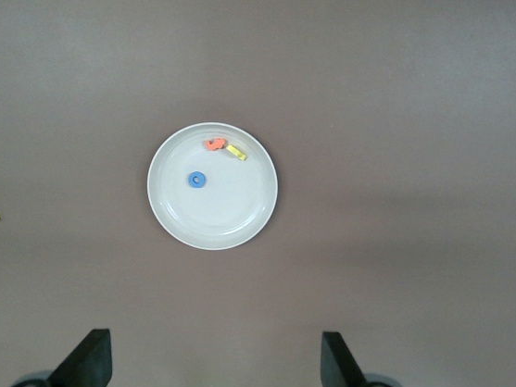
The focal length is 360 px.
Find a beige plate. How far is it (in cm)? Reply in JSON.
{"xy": [177, 221], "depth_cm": 57.9}
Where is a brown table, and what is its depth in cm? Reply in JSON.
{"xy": [408, 124], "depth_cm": 54.0}
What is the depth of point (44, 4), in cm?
50.8
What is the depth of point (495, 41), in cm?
50.7
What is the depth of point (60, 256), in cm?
61.1
